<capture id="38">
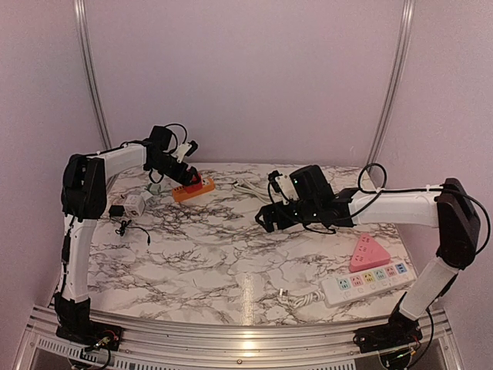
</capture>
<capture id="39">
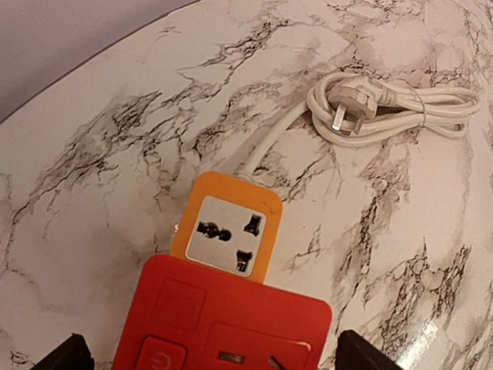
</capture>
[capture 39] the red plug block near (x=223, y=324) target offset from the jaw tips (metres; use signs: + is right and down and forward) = 0.003, -0.019, -0.003
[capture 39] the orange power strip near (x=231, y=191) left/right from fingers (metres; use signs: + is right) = 0.010
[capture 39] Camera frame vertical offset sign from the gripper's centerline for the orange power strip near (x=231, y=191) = up
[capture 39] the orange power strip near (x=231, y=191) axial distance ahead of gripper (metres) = 0.083
